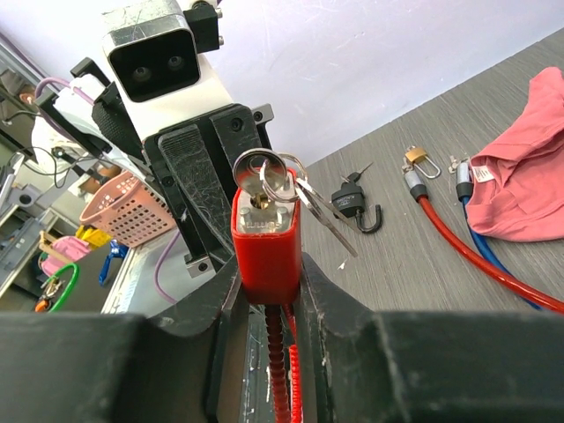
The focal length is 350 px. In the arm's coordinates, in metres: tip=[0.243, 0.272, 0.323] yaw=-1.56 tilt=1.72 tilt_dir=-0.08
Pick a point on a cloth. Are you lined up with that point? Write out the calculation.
Cloth: pixel (517, 202)
Where the gripper would land if it went straight down: below the image
Offset right in the image ≈ 0.179 m
Offset up in the image ≈ 0.239 m
Image right, in the arm's axes = (cos(yaw), sin(yaw)) = (cos(-1.56), sin(-1.56)) = (0.011, -1.000)
Image up, in the arm's axes = (-sin(yaw), cos(yaw)) = (1.000, 0.011)
Move = offset right × image right + offset up × image up = 0.179 × (0.011, -1.000) + 0.239 × (1.000, 0.011) = (0.241, -0.176) m
New position = tip + move = (0.243, 0.272) + (0.241, -0.176) = (0.484, 0.096) m
Distance to move = √(0.241² + (-0.176)²) = 0.298 m
Lined up (within 0.02 m)? 0.298 ≥ 0.02, so no
